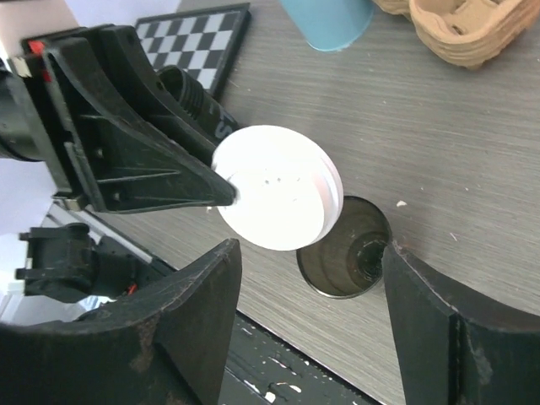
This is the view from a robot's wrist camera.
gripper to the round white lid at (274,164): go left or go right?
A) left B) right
A) left
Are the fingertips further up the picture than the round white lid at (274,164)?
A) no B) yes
A) no
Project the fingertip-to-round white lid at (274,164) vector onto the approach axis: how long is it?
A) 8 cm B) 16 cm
A) 8 cm
